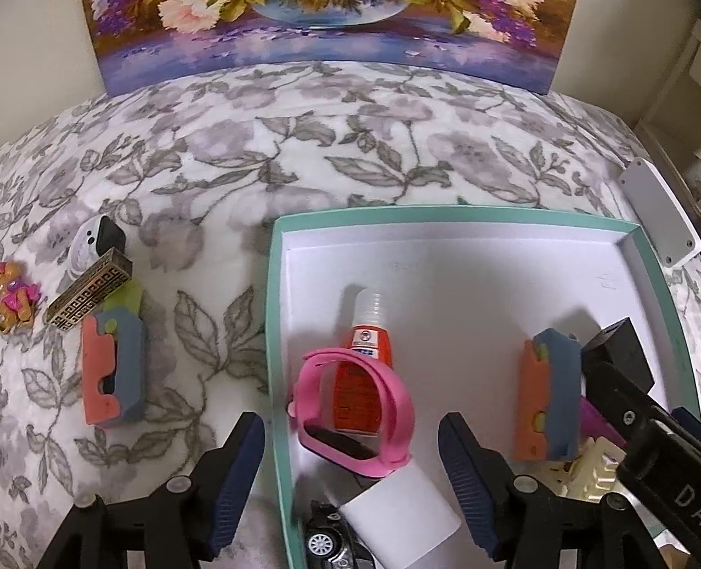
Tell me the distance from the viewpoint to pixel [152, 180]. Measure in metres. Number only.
0.238
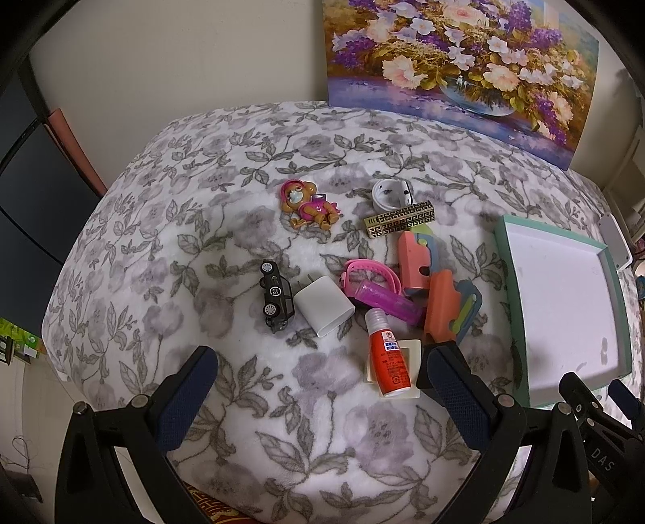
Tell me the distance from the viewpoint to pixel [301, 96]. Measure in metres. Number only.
0.475
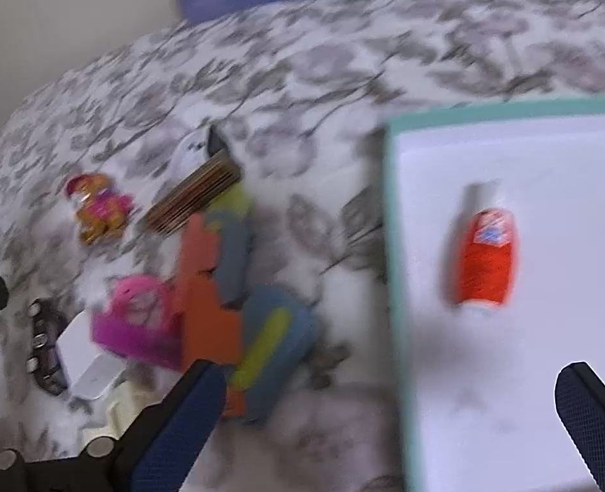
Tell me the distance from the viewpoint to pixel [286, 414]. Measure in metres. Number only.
0.190
